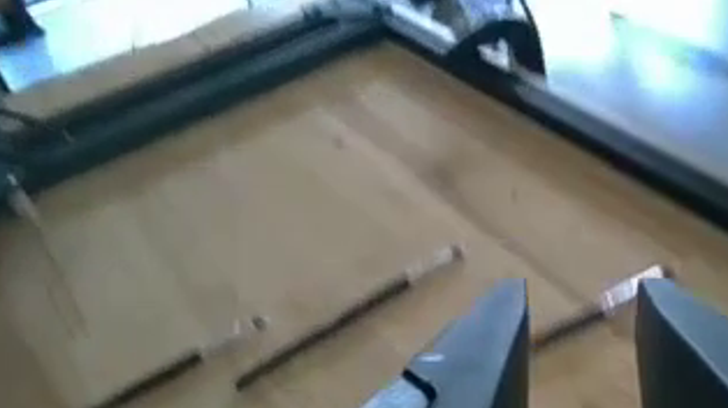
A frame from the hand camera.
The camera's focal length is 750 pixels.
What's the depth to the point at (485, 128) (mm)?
541

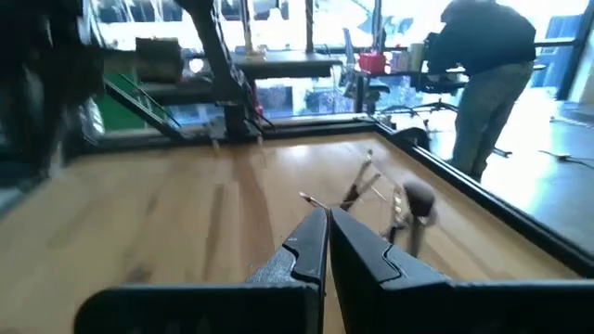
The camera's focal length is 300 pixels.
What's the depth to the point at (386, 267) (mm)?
64

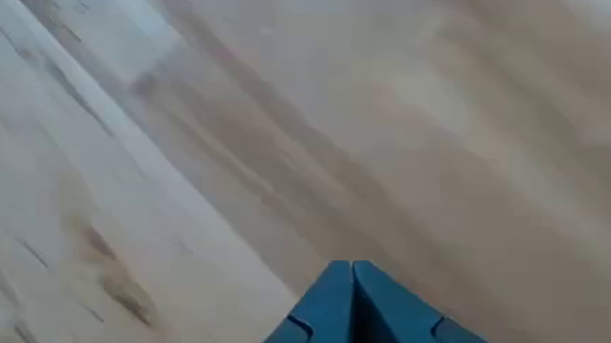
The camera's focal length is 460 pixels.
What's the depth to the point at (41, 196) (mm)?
211

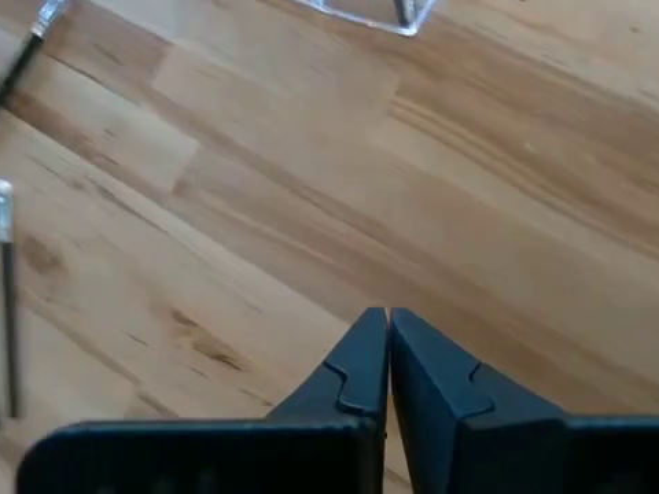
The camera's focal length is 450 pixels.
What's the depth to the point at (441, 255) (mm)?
223

